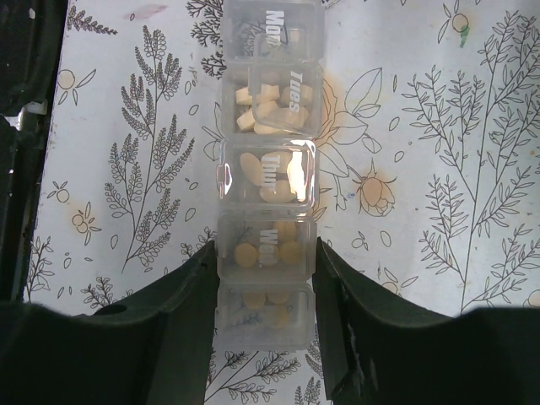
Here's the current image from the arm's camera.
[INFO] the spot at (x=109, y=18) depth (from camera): 146 millimeters
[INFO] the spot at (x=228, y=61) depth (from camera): 146 millimeters
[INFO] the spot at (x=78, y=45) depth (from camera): 146 millimeters
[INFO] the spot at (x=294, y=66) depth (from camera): 147 millimeters
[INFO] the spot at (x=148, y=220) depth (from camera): 152 millimeters
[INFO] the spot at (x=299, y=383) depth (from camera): 159 millimeters
